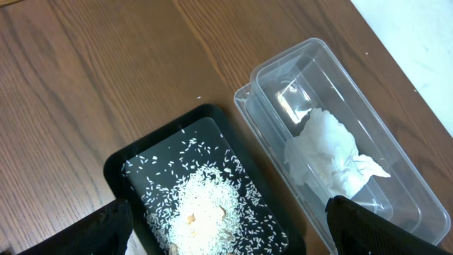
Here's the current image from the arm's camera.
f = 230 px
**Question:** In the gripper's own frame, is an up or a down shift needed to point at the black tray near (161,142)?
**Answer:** down

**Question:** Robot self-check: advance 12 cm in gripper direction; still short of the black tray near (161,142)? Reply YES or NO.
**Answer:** YES

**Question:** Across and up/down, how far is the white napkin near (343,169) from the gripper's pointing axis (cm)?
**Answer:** 19 cm to the right, 15 cm down

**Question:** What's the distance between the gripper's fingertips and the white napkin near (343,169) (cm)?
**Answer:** 33 cm

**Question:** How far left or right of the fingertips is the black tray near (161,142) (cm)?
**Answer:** 11 cm to the left

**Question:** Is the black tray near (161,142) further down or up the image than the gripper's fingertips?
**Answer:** up

